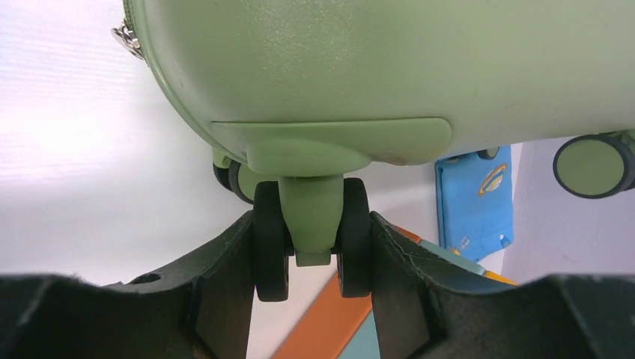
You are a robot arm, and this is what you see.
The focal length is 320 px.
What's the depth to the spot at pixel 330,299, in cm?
35.9
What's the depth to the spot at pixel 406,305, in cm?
7.6
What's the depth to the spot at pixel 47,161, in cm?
23.7
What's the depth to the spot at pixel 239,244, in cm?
10.3
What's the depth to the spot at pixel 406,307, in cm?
7.6
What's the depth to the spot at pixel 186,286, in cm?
6.5
